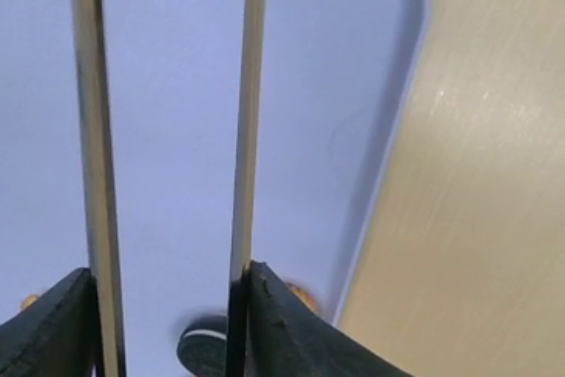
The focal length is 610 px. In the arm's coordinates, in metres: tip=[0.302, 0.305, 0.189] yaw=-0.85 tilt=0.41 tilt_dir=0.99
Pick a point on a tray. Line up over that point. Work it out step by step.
Tray: pixel (346, 13)
Going straight down, the gripper lands at: (221, 86)
Offset right in the image ≈ 0.054 m
Offset up in the image ≈ 0.034 m
Image right, in the arm's axes = (cos(yaw), sin(yaw)) = (cos(-0.85), sin(-0.85)) = (0.660, -0.751)
Image up, in the arm's axes = (-sin(yaw), cos(yaw)) = (0.751, 0.660)
Move = offset right · image right + offset up · image up = 0.054 · (0.660, -0.751) + 0.034 · (0.751, 0.660) = (0.061, -0.018) m
Target = tip + move = (0.302, 0.305) + (0.061, -0.018) = (0.363, 0.287) m
Distance to move = √(0.061² + (-0.018)²) = 0.064 m
Already lined up (within 0.02 m)? 0.064 ≥ 0.02, so no
